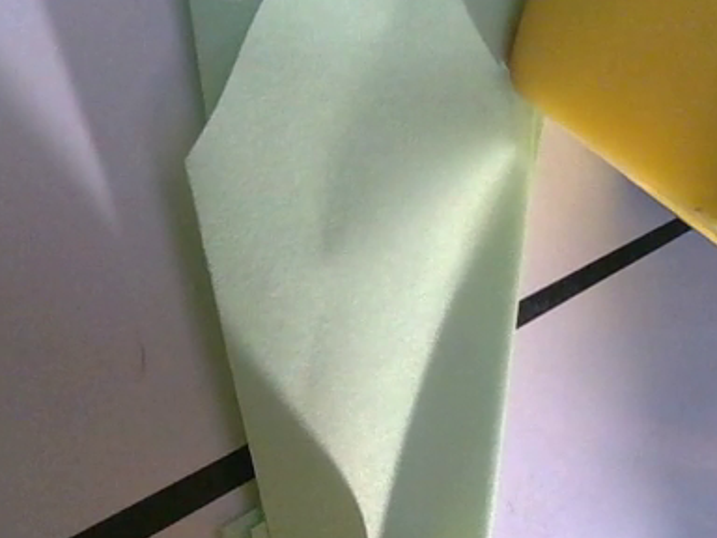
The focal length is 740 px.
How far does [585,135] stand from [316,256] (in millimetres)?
36

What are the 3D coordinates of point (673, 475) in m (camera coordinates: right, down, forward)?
(0.067, 0.044, 0.152)

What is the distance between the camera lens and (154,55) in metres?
0.066

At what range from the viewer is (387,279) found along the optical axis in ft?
0.287

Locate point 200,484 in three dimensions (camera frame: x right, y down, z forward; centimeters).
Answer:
(-1.6, 2.2, 7.3)

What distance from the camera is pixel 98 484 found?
66 mm

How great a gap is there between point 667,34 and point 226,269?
53 mm

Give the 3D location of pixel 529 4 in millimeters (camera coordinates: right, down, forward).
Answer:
(22, -33, 96)

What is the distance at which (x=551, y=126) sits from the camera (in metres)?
0.108

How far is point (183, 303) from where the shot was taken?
0.070m

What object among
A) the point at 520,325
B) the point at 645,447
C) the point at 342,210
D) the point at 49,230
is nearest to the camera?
the point at 49,230

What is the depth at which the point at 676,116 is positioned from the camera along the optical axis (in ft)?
0.260

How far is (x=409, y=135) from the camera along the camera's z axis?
87 millimetres

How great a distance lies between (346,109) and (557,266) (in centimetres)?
4.8

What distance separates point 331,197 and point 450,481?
0.044 meters

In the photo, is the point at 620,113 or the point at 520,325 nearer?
the point at 620,113

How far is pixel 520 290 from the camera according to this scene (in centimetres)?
10.6

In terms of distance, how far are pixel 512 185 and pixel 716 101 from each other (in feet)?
0.097

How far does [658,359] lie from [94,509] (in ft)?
0.364

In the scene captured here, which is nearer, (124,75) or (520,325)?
(124,75)

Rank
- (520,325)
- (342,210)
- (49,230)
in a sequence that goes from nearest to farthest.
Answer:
1. (49,230)
2. (342,210)
3. (520,325)

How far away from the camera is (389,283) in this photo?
8.7 centimetres
